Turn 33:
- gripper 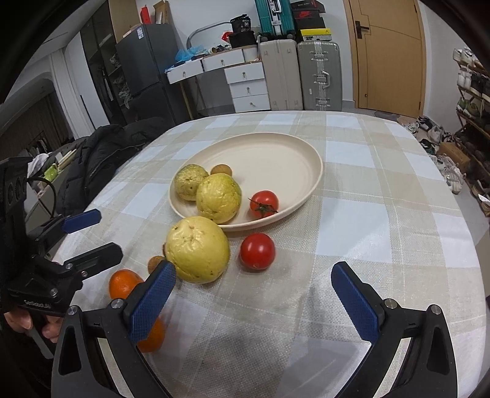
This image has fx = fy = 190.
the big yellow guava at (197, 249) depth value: 12.3cm
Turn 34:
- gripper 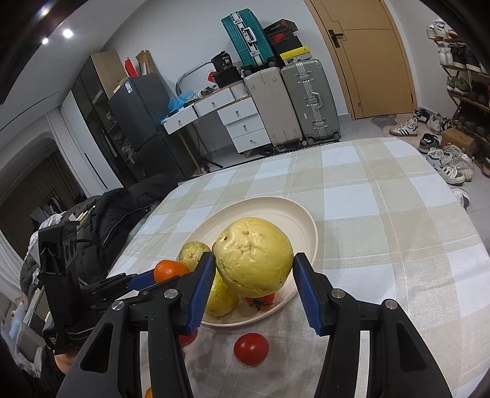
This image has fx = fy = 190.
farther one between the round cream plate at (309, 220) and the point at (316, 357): The round cream plate at (309, 220)
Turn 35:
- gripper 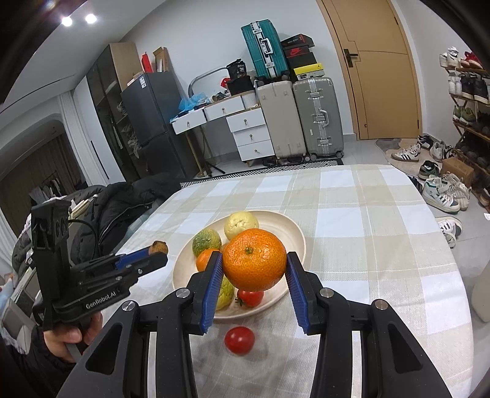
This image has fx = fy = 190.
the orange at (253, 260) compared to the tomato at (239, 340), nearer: The orange
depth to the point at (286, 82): 126.5cm
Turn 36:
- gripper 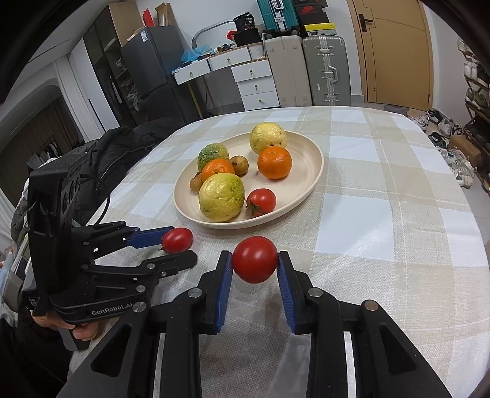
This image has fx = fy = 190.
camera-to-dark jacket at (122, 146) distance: 63.1cm
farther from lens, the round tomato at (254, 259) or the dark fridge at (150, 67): The dark fridge
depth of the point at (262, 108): 156.6cm
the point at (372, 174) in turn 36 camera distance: 20.4cm
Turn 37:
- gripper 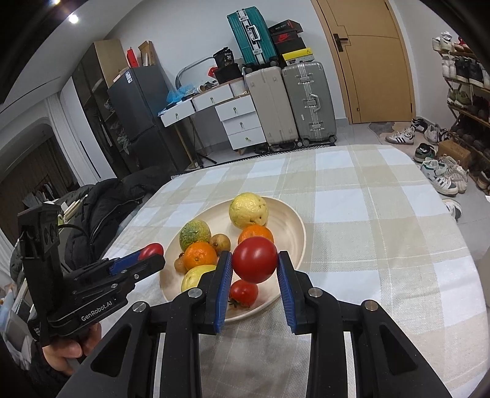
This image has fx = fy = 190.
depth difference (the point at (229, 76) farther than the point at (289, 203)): 103.0cm
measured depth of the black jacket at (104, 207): 59.4cm
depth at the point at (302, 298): 7.6cm
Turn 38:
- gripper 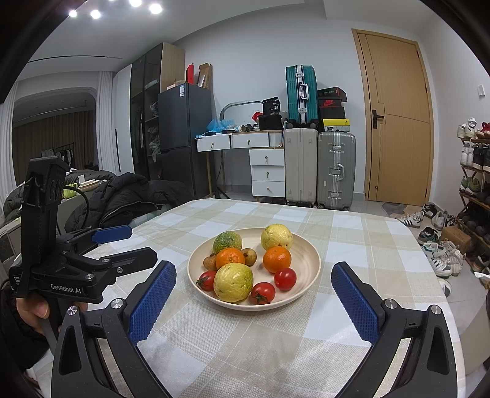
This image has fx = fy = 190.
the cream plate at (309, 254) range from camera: 28.6cm
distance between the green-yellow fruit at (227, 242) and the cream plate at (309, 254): 13.1cm
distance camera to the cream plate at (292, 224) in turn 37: 23.7cm
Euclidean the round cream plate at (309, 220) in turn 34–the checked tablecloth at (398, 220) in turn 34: 11.8cm
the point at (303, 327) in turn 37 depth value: 6.3cm
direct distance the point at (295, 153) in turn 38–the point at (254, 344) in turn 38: 163.1cm
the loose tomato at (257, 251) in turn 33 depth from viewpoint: 14.5cm
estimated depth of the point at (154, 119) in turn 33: 80.8cm
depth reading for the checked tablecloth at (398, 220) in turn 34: 18.4cm
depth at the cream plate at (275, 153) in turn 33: 27.4cm
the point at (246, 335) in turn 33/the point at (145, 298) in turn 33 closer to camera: The point at (145, 298) in turn 33
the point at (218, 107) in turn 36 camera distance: 206.0cm
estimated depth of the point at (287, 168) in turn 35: 160.7cm
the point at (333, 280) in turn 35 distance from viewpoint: 20.3cm
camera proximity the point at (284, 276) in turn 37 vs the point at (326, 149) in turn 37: The point at (284, 276) in turn 37
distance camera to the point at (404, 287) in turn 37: 13.3cm
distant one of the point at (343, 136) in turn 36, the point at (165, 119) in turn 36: The point at (165, 119) in turn 36
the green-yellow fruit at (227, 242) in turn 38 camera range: 29.0cm
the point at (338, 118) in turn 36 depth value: 33.2cm
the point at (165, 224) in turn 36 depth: 23.6cm
